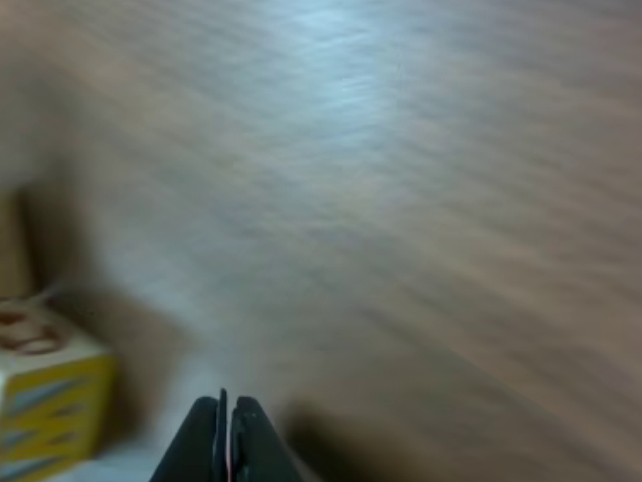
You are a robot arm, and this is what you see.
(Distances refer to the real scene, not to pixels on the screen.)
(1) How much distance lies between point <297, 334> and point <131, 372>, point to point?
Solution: That's roughly 4.2cm.
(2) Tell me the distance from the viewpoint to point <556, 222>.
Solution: Maybe 8.1cm.
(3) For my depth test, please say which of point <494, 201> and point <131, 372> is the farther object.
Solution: Point <131, 372>, I'd say.
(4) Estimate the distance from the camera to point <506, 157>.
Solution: It's roughly 8.3cm from the lens.
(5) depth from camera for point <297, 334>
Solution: That's 9.8cm.
